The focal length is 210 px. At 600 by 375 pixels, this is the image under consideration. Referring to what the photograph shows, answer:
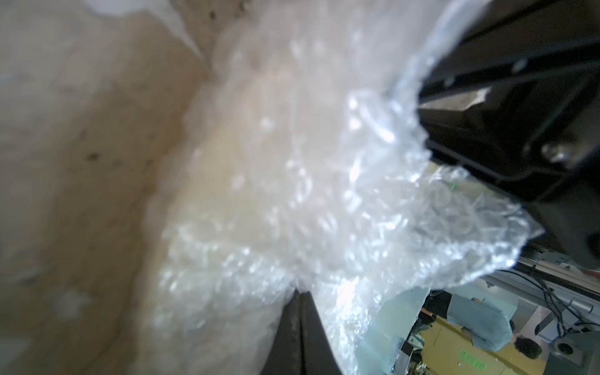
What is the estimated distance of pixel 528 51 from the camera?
0.061m

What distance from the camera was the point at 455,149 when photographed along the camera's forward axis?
8.7cm

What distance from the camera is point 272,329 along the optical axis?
0.076 m

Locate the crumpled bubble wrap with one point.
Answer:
[324,194]
